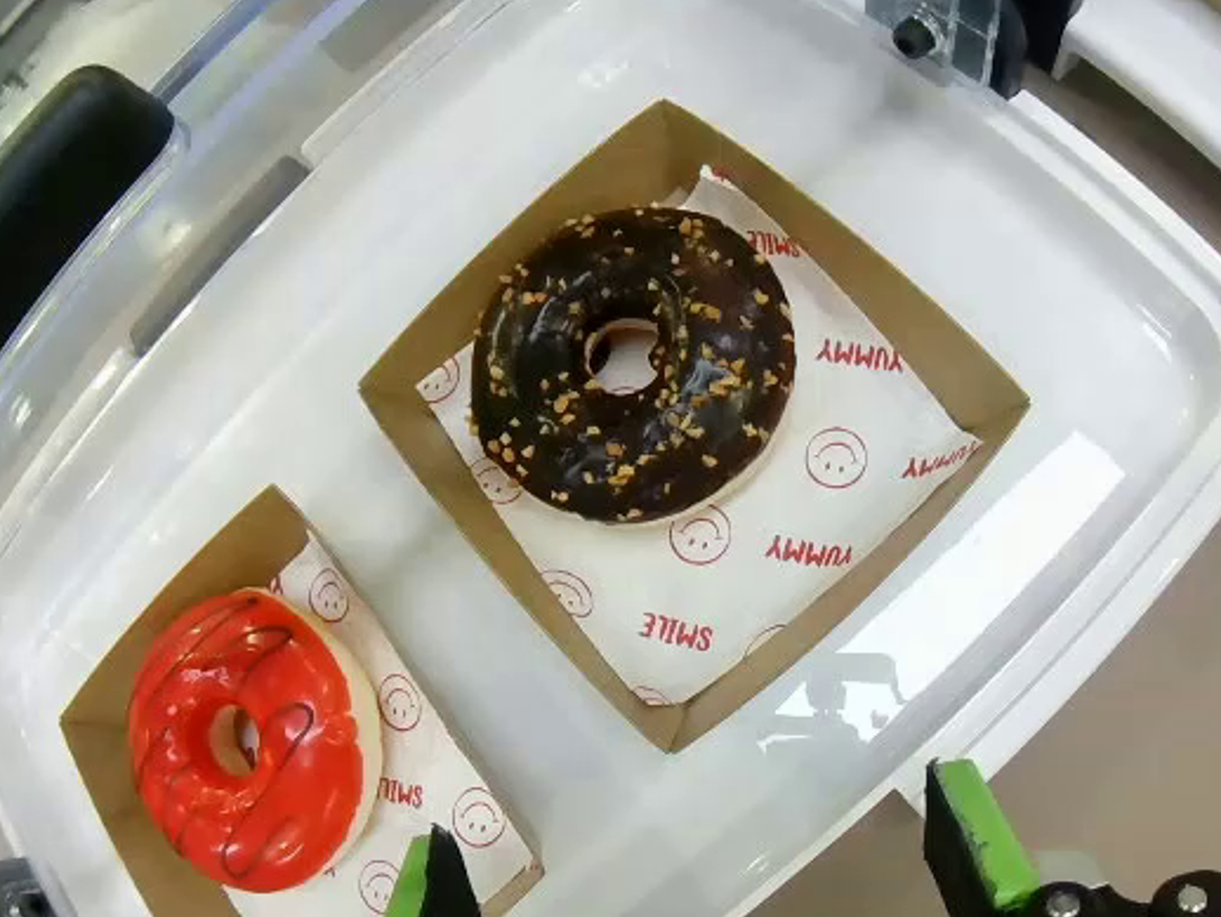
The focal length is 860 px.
Turning the image 90 degrees clockwise, in which half would the red donut at (262, 816) land, bottom or top?
A) bottom
B) top
B
Coming at the red donut at (262, 816) from the side opposite the chocolate donut at (609, 456): is that the left or right in the camera image?
A) left
B) right
A
